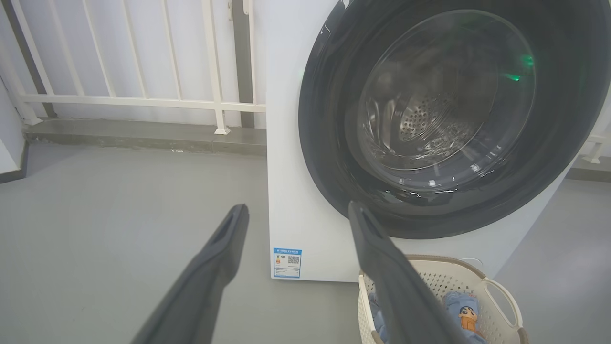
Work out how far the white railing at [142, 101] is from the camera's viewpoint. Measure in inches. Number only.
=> 47.0
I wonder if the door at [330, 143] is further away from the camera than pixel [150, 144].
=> no
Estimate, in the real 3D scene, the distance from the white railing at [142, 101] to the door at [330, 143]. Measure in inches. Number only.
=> 49.2
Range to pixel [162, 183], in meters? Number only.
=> 1.001
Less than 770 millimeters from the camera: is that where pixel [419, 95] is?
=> yes
